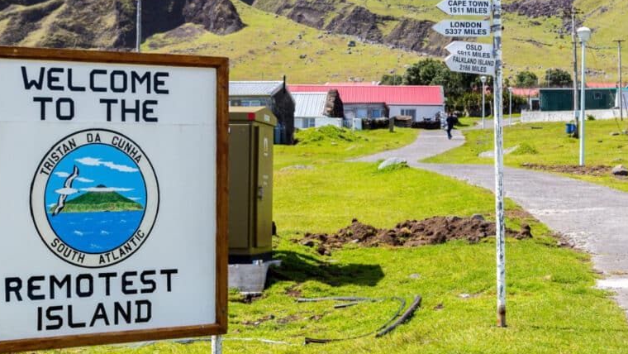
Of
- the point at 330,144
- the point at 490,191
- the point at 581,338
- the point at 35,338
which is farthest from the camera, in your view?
the point at 330,144

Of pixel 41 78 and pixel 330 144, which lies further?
pixel 330 144

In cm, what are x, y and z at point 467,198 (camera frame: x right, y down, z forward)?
(378, 54, 2385)

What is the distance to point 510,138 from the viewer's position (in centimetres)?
6451

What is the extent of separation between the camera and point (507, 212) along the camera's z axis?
70.1ft

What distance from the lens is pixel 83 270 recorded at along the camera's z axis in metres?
6.90

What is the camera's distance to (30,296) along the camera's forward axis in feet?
22.1

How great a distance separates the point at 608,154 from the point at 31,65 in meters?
39.9

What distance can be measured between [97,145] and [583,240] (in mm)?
12126

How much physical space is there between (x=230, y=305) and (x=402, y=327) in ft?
11.8

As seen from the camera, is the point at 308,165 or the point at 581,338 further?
the point at 308,165

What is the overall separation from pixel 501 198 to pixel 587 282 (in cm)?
350

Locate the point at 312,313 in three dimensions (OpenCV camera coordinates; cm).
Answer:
(-2, 179, 1257)

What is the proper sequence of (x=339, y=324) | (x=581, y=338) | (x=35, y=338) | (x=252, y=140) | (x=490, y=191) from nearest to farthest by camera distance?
(x=35, y=338) → (x=581, y=338) → (x=339, y=324) → (x=252, y=140) → (x=490, y=191)

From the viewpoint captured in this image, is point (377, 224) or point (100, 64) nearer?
point (100, 64)

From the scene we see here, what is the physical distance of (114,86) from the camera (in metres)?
7.02

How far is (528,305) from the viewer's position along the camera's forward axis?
1096 cm

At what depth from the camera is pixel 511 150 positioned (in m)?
48.6

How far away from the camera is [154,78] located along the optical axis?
7.23 m

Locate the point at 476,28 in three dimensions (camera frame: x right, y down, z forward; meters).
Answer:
(1.66, -1.52, 9.98)

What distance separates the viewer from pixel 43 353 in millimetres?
10408

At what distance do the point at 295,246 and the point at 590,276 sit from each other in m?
6.08

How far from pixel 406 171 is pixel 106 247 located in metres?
25.4
